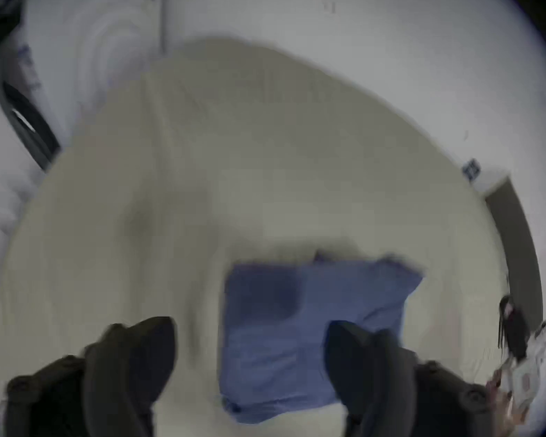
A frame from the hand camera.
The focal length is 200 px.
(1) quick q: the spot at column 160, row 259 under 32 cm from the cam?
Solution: yes
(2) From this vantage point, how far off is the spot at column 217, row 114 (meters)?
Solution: 0.310 m
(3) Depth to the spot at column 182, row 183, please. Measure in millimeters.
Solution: 233 mm
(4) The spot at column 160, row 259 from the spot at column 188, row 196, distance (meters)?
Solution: 0.084 m
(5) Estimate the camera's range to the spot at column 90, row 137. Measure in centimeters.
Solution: 22.0 cm
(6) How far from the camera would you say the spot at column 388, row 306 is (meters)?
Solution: 0.252 m
